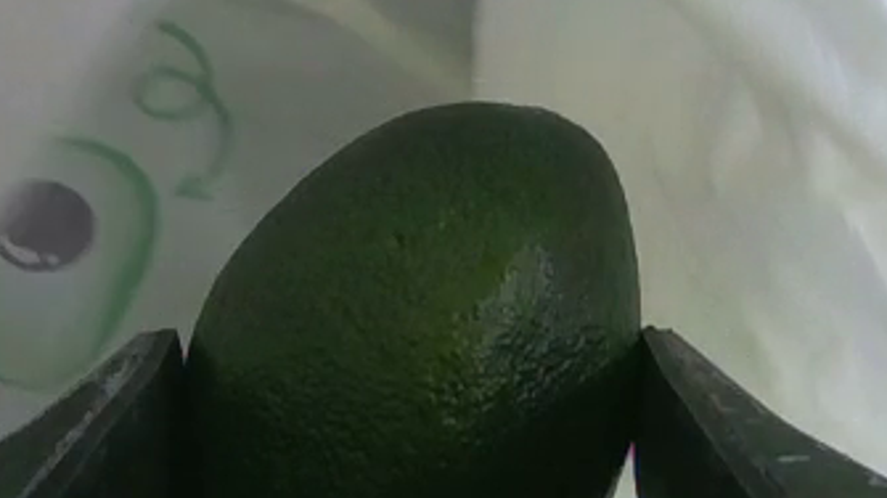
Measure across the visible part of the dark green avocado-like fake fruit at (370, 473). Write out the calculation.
Physical size ~ 5.0 cm
Edges: (187, 459), (610, 492)
Apparent size = sqrt((610 - 187)**2 + (492 - 459)**2) = 424 px
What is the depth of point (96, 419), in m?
0.110
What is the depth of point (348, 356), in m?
0.124
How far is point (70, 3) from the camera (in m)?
0.271
